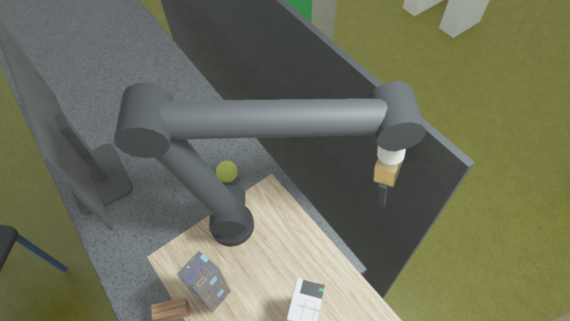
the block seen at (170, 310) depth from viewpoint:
102.9 cm.
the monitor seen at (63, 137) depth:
106.9 cm.
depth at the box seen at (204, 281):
91.5 cm.
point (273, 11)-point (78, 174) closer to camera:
Point (78, 174).
